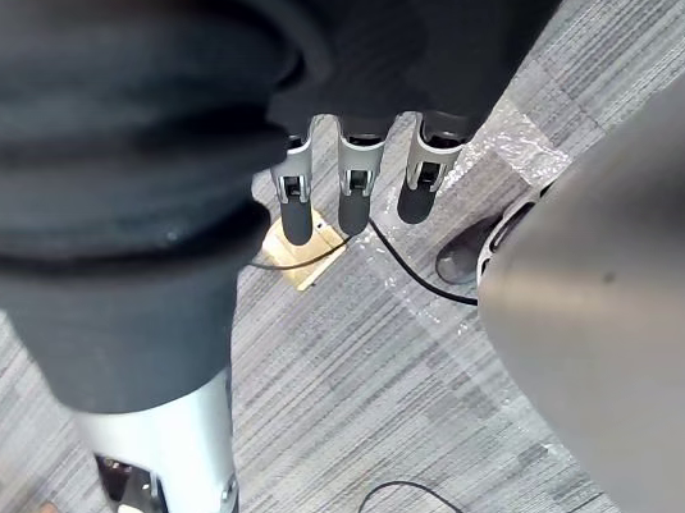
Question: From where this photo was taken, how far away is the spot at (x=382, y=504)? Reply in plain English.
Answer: Measured from the camera, the spot at (x=382, y=504) is 65.7 centimetres away.

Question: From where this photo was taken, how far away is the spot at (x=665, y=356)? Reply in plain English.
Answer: Measured from the camera, the spot at (x=665, y=356) is 7.4 centimetres away.

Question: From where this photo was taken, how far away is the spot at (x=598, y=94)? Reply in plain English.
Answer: Measured from the camera, the spot at (x=598, y=94) is 55.1 centimetres away.

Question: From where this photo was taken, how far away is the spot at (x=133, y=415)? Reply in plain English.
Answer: Measured from the camera, the spot at (x=133, y=415) is 6.1 centimetres away.

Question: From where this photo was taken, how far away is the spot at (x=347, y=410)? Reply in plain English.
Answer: Measured from the camera, the spot at (x=347, y=410) is 65.9 centimetres away.

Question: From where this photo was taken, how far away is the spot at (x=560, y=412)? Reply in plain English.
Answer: Measured from the camera, the spot at (x=560, y=412) is 10.6 centimetres away.

